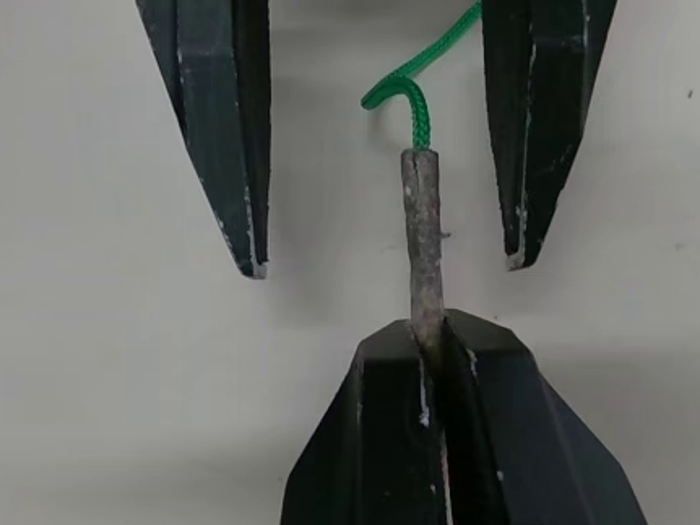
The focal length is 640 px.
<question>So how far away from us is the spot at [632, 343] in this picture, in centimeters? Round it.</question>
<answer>The depth is 11 centimeters.</answer>
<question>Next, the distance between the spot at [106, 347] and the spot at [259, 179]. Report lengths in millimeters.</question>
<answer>My estimate is 52 millimeters.</answer>
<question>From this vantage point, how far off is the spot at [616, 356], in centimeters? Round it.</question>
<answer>Estimated at 11 centimeters.</answer>
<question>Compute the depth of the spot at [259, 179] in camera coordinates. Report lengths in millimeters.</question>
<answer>Around 93 millimeters.</answer>
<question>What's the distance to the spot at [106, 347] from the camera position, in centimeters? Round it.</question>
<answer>Roughly 12 centimeters from the viewpoint.</answer>
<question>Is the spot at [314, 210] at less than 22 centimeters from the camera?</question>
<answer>Yep.</answer>
